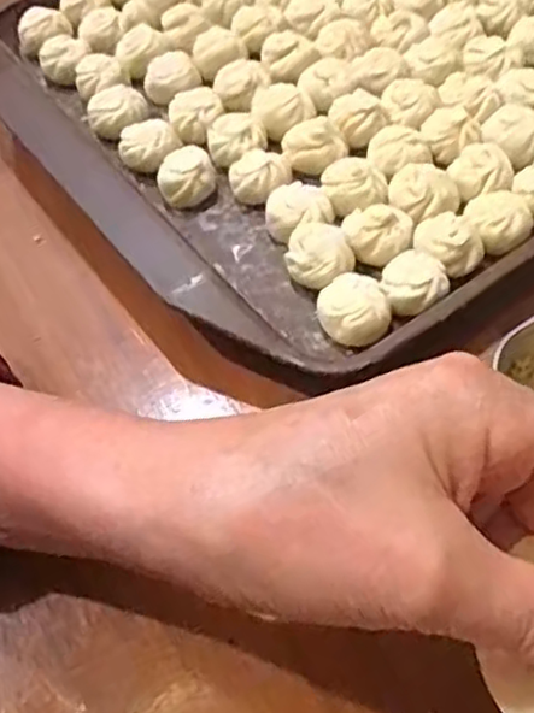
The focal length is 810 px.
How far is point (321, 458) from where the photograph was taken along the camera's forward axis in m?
0.187

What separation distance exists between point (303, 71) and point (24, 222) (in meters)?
0.155

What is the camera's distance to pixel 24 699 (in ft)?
0.886

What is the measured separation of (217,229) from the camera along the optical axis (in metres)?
0.365

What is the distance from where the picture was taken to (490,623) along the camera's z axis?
0.181 meters

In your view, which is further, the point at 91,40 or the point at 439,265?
the point at 91,40

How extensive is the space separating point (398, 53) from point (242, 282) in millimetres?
150

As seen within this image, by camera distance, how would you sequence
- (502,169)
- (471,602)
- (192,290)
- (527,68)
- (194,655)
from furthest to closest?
(527,68) > (502,169) > (192,290) > (194,655) > (471,602)

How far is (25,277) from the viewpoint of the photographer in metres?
0.372

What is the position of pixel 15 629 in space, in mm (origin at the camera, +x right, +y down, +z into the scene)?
(-88, 95, 281)

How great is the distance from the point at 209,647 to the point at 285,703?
32mm

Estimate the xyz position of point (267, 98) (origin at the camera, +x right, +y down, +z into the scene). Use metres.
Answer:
(0.000, -0.125, 0.389)

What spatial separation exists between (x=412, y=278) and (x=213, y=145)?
0.393 feet

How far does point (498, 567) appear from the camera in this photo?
0.183 metres

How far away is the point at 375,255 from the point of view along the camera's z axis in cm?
33.6

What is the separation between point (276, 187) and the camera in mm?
356

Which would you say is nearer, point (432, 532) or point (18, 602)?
point (432, 532)

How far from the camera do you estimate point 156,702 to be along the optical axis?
0.873 ft

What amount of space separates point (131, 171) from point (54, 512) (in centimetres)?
21.6

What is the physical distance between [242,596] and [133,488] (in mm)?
37

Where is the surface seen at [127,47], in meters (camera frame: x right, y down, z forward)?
(-0.073, -0.161, 0.418)

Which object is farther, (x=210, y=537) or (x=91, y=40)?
(x=91, y=40)

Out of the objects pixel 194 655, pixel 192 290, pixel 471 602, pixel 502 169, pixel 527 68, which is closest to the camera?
pixel 471 602
